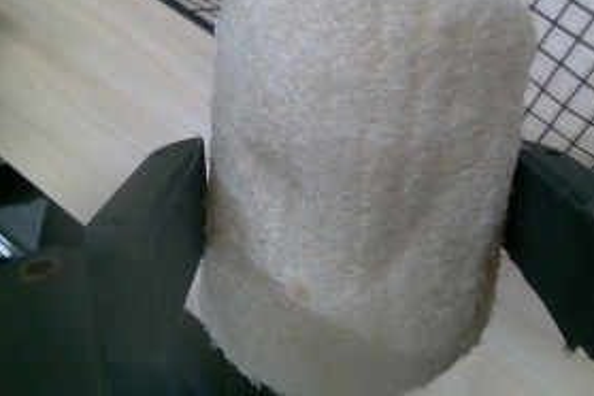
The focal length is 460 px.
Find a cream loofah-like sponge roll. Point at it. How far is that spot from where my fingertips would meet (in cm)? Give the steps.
Where the fingertips would meet: at (346, 167), depth ≈ 11.2 cm
Cream loofah-like sponge roll: at (360, 165), depth ≈ 7.1 cm
Ahead = object depth − fingertip depth = 7.1 − 11.2 = -4.1 cm
Right of the fingertips ≈ -0.1 cm
Down from the fingertips ≈ -0.3 cm
Distance = √(ahead² + right² + down²) = √((-4.1)² + (-0.1)² + (-0.3)²) = 4.1 cm
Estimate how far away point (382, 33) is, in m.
0.066
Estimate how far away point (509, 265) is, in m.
0.239
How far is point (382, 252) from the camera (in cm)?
7.6
